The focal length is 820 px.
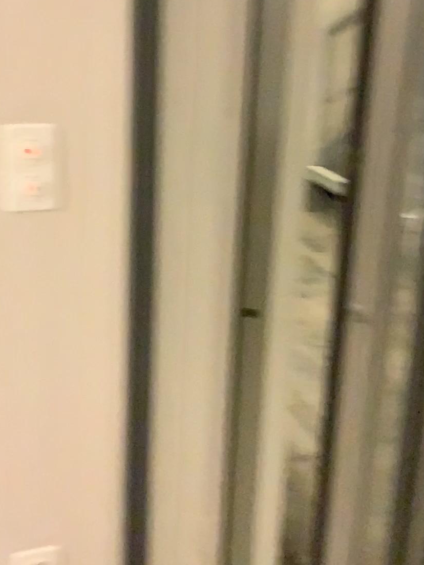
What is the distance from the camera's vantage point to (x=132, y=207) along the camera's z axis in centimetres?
129

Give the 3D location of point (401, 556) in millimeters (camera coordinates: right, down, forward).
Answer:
(437, 629, 1945)

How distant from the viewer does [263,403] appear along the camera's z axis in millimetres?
1017

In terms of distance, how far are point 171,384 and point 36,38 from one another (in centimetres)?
62

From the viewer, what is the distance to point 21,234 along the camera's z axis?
1.35 m

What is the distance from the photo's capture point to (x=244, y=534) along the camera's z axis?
110 cm

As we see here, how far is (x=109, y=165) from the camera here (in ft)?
4.50

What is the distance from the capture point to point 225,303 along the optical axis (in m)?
1.49

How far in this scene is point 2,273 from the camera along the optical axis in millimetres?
1359

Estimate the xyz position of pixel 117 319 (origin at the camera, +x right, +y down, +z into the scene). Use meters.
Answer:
(-0.17, 0.06, 1.48)

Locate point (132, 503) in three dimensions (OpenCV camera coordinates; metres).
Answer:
(-0.14, 0.40, 1.52)

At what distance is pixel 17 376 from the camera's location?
4.73ft

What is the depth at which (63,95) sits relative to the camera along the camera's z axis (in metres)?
1.29
